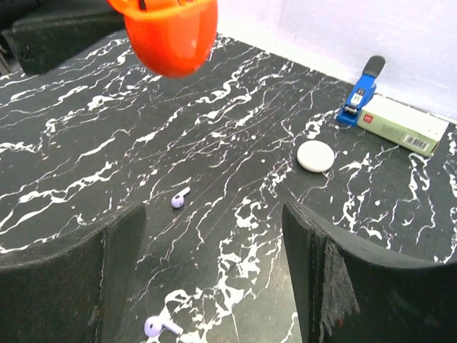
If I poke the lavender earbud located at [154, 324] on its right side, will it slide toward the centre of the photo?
no
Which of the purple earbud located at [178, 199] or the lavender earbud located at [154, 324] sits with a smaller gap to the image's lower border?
the lavender earbud
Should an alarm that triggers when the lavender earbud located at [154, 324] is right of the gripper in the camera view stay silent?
yes
